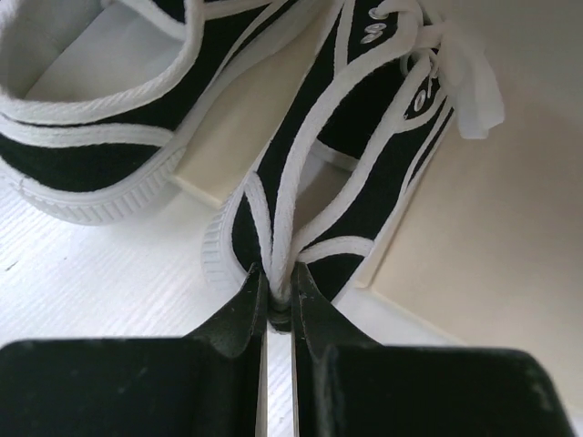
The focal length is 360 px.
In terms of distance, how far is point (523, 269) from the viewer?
0.811ft

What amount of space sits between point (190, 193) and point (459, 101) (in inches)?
5.96

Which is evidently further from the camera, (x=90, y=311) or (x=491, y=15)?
(x=491, y=15)

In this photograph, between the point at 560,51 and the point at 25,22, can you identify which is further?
the point at 560,51

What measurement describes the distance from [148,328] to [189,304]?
0.092 ft

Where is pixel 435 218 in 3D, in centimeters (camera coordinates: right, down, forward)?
(9.6, -0.2, 23.6)

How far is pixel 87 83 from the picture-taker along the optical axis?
16.8 centimetres

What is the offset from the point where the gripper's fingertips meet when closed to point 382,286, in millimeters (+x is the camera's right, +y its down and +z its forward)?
(60, 20, 74)

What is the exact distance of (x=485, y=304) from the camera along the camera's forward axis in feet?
0.780

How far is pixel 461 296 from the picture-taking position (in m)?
0.234

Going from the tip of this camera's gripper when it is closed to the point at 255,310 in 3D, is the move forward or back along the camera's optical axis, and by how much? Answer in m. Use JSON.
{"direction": "back", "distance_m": 0.057}

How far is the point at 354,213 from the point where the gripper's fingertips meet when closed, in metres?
0.039

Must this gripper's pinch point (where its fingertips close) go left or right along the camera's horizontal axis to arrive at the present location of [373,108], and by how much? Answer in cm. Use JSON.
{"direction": "right", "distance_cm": 4.5}

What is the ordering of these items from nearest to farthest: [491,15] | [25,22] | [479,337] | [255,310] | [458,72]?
[255,310], [25,22], [458,72], [479,337], [491,15]

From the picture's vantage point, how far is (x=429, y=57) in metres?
0.165

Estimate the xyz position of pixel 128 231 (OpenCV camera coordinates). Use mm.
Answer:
(-100, 6, 219)

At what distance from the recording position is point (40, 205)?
0.498 ft

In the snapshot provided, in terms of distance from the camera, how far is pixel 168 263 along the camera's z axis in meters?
0.222

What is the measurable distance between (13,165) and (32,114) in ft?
0.126

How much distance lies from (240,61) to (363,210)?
120mm

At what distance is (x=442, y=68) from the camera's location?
0.171 metres

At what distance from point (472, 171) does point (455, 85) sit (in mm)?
92

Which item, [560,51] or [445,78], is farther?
[560,51]

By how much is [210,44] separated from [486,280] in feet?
0.726

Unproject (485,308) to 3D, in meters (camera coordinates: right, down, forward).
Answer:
(0.131, 0.058, 0.237)

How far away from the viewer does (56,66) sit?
0.521 feet

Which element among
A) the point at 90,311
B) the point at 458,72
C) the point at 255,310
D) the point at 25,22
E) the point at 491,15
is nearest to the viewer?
the point at 255,310
